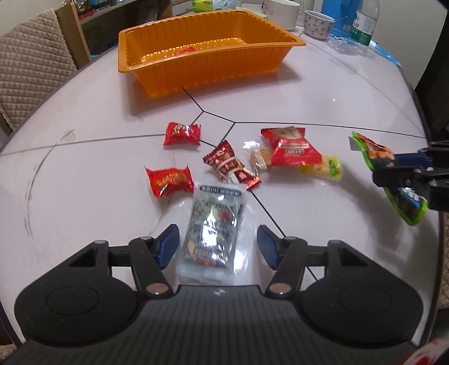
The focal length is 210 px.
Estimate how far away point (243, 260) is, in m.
0.168
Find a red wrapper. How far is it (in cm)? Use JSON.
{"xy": [292, 148], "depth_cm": 18.8}
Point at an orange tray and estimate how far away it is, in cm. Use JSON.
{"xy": [219, 57], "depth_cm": 24.9}
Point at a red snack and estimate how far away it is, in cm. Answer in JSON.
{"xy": [167, 181], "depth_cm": 17.8}
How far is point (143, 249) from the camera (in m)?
0.087
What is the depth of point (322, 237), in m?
0.176
